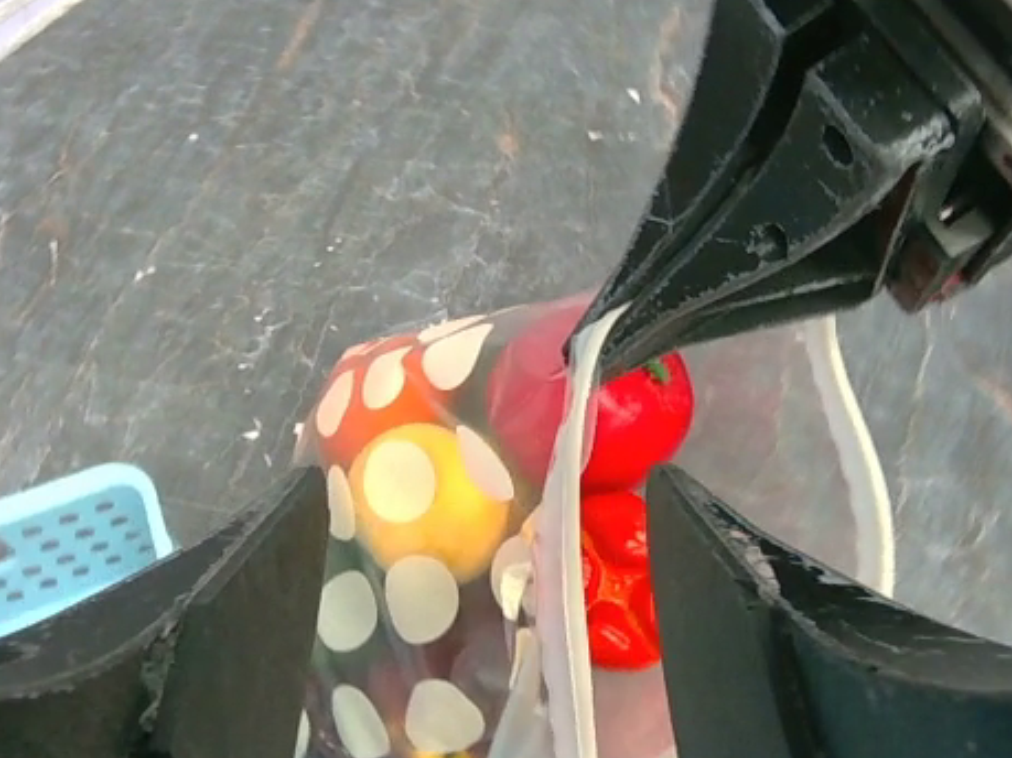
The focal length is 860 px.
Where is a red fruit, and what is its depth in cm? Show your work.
Pixel: (622, 631)
Edges: (608, 493), (626, 669)
Size in pixels = √((626 − 608)² + (669 − 493)²) = 177 px
Actual size ≈ 6.0 cm
Depth = focal length × actual size ÷ size in pixels = 860 × 6.0 ÷ 177 = 29.2 cm
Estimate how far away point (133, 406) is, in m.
0.453
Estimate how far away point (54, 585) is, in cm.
38.4
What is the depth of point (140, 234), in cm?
51.0
